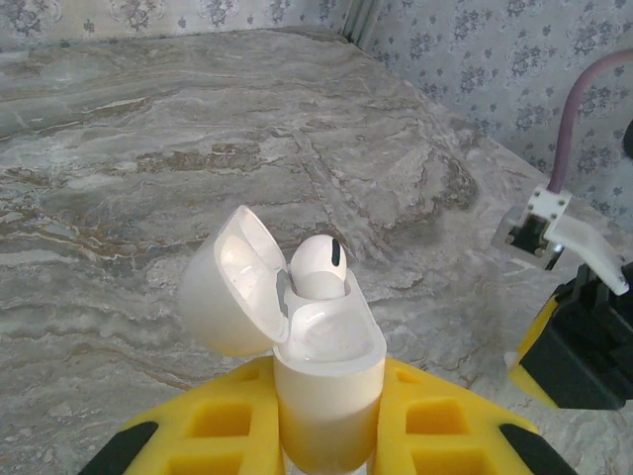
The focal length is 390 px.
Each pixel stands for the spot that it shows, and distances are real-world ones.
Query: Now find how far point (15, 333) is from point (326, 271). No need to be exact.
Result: approximately 22 cm
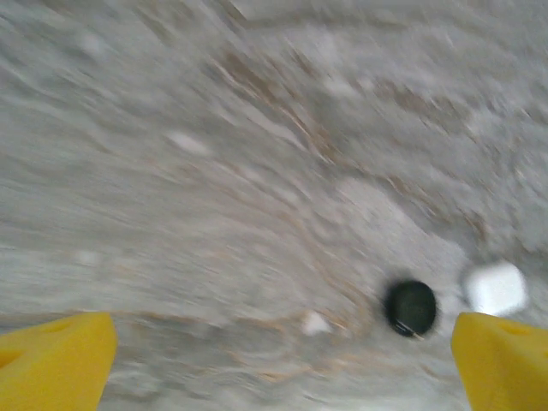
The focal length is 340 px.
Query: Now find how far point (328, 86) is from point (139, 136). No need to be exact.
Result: approximately 18 cm
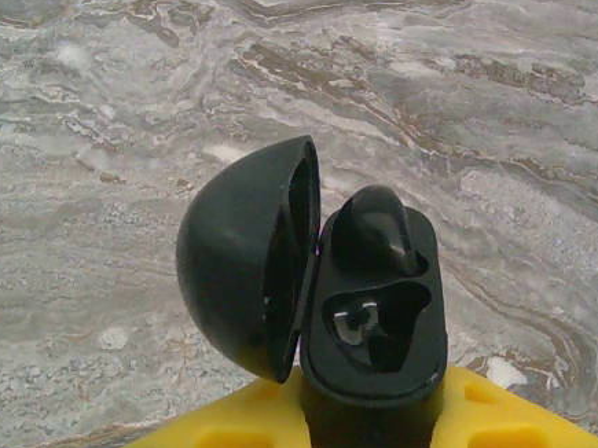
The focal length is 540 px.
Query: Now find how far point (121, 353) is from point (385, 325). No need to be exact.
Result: approximately 18 cm
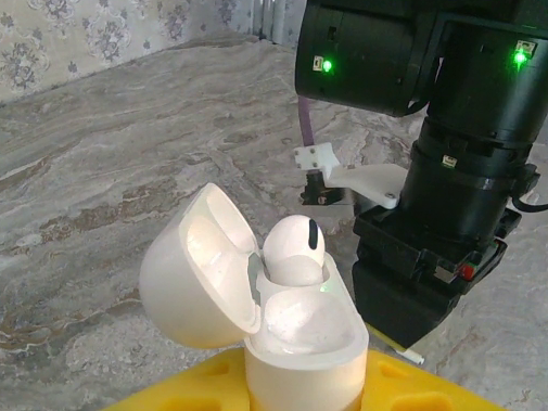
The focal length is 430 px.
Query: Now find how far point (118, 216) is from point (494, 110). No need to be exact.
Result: approximately 29 cm
